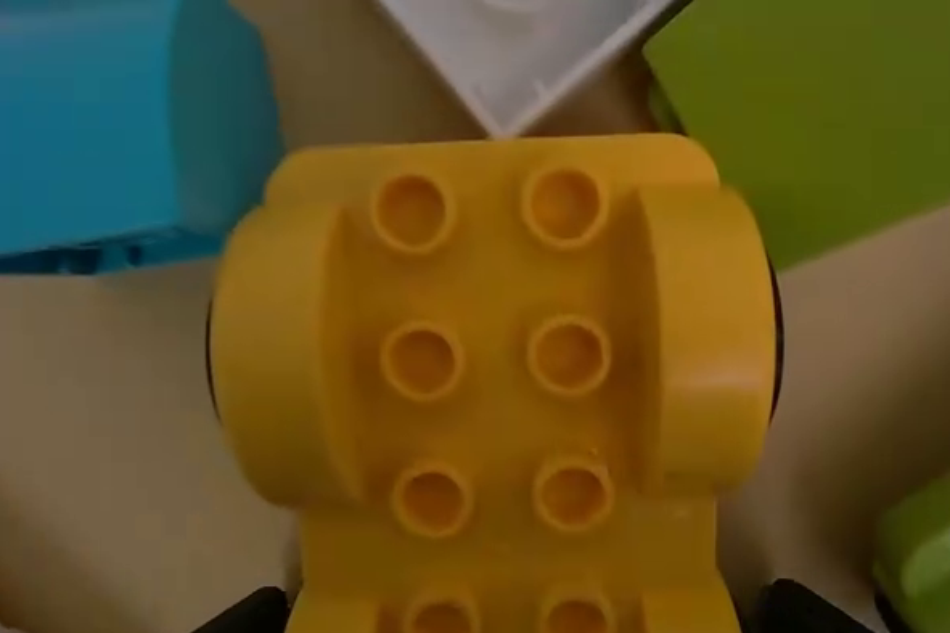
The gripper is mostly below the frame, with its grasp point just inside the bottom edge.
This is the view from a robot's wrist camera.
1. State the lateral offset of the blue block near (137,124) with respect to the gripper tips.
Roughly 4.0cm to the left.
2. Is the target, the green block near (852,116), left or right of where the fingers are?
Right, that's it.
